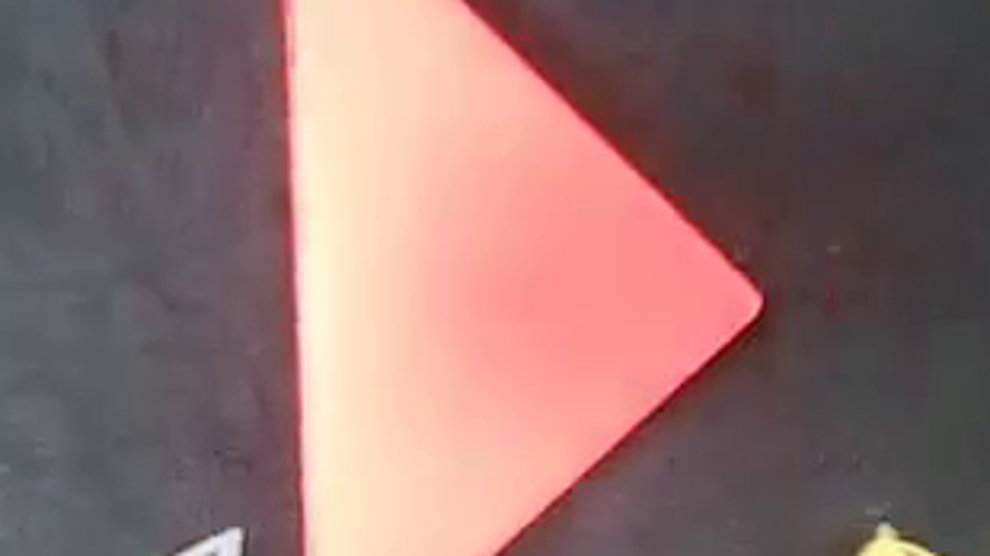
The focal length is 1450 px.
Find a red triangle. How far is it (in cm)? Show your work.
Pixel: (464, 279)
Endpoints: (295, 271), (720, 255)
Size in the image = sqrt((720 - 295)^2 + (271 - 255)^2) = 425 px
Actual size: about 4.6 cm
Depth = focal length * actual size / size in the image = 1450 * 4.6 / 425 = 15.7 cm
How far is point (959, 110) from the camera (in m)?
0.153
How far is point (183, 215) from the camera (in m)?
0.163
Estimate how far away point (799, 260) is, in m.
0.157
